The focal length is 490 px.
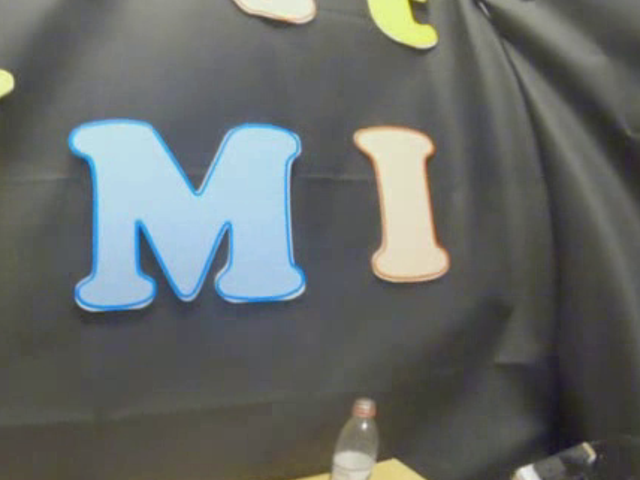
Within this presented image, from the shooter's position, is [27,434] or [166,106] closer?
[27,434]

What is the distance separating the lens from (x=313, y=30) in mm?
935

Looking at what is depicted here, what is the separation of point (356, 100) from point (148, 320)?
0.64m

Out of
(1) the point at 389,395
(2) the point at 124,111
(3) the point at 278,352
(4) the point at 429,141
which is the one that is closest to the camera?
(2) the point at 124,111

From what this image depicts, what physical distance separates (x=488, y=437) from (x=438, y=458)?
0.17 m

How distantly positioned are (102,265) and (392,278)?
1.784ft

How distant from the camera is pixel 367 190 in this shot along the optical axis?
36.25 inches

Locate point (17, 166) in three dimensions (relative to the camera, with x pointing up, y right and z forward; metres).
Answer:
(0.144, -0.443, 0.615)

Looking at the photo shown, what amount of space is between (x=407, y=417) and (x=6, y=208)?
34.57 inches

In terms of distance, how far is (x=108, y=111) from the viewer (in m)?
0.70

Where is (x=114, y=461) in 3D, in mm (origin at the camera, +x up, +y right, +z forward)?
(-413, -312, 648)

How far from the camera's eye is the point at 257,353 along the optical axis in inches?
30.82

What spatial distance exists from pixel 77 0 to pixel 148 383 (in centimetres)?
78.5

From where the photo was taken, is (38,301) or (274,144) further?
(274,144)

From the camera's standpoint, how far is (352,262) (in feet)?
2.91

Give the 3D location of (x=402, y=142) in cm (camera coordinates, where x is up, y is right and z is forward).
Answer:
(22.7, 18.9, 98.8)

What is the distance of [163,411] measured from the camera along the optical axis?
0.69m

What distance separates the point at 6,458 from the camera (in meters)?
0.56

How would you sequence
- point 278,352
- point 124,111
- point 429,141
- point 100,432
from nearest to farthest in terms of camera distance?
point 100,432 < point 124,111 < point 278,352 < point 429,141

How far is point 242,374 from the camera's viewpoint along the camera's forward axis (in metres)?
0.77

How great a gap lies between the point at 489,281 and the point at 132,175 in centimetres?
81.0

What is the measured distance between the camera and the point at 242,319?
2.539 feet

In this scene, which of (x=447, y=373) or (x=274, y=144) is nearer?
(x=274, y=144)
